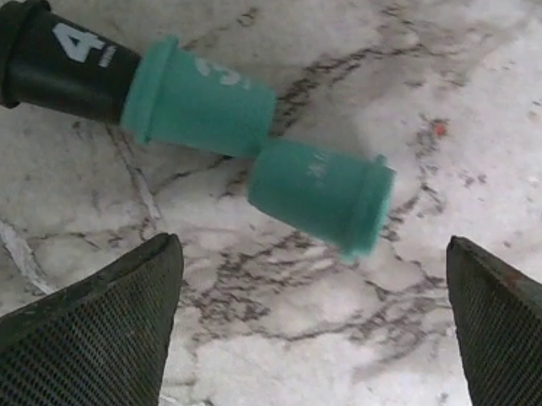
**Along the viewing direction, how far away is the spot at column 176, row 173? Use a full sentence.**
In camera coordinates, the spot at column 176, row 173 has a depth of 20.4 centimeters.

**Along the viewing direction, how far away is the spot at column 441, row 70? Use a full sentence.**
In camera coordinates, the spot at column 441, row 70 has a depth of 19.7 centimeters.

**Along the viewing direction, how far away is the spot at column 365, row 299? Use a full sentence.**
In camera coordinates, the spot at column 365, row 299 has a depth of 20.3 centimeters.

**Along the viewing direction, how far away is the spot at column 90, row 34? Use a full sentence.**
In camera coordinates, the spot at column 90, row 34 has a depth of 18.1 centimeters.

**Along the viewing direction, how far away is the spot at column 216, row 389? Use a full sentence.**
In camera coordinates, the spot at column 216, row 389 has a depth of 20.8 centimeters.

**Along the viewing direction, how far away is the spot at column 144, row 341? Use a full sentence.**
In camera coordinates, the spot at column 144, row 341 has a depth of 12.0 centimeters.

